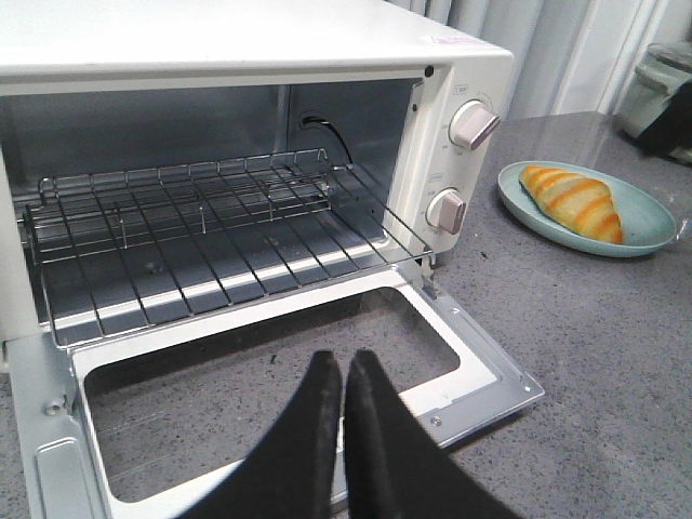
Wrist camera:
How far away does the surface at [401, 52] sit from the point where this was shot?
The depth is 0.336 m.
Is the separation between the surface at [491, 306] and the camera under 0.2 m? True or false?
False
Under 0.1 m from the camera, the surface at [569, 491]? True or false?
False
